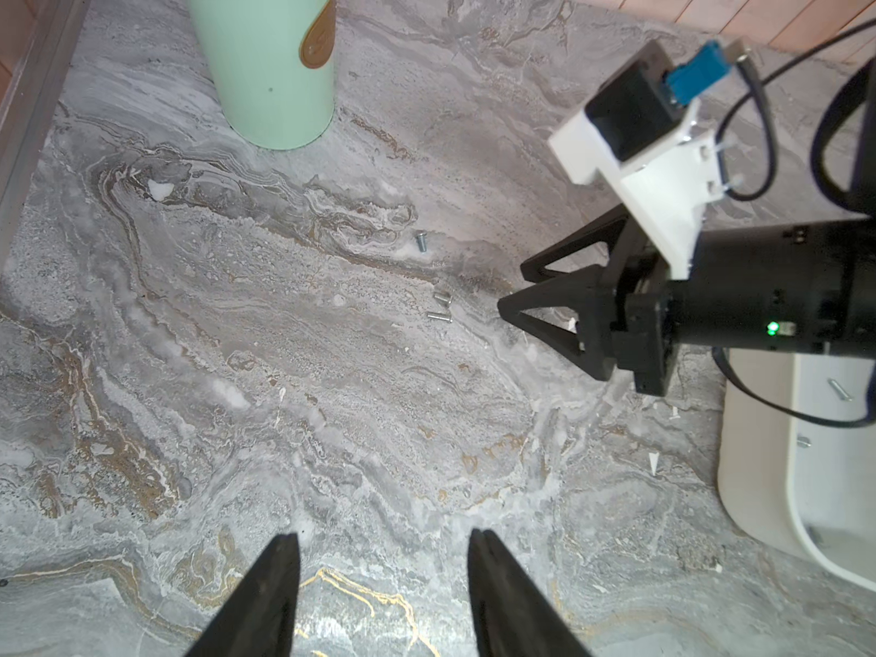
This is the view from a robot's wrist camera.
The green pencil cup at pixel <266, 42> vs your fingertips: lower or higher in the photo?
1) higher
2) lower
1
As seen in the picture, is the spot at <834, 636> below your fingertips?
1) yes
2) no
1
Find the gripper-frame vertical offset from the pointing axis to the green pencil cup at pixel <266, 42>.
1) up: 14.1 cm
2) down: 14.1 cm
1
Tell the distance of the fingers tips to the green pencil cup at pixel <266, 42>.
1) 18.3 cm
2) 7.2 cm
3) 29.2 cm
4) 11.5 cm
3
